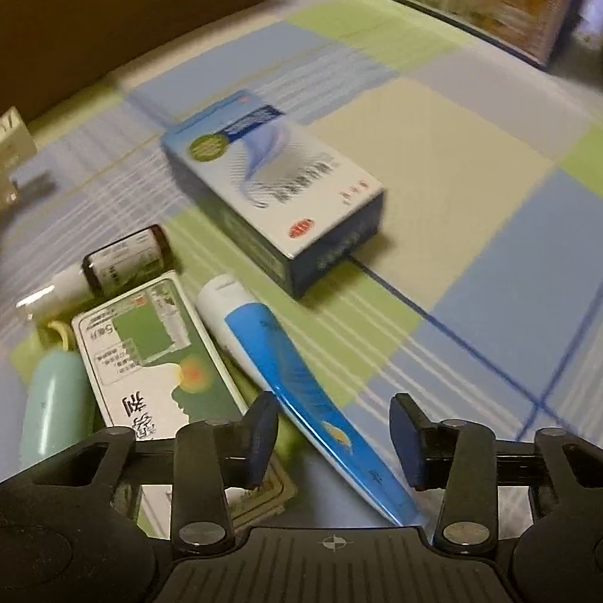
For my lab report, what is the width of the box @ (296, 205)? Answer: Looks like 7.0 centimetres.
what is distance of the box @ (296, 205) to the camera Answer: Looks like 21.3 centimetres.
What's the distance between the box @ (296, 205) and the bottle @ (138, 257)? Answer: Looks like 8.5 centimetres.
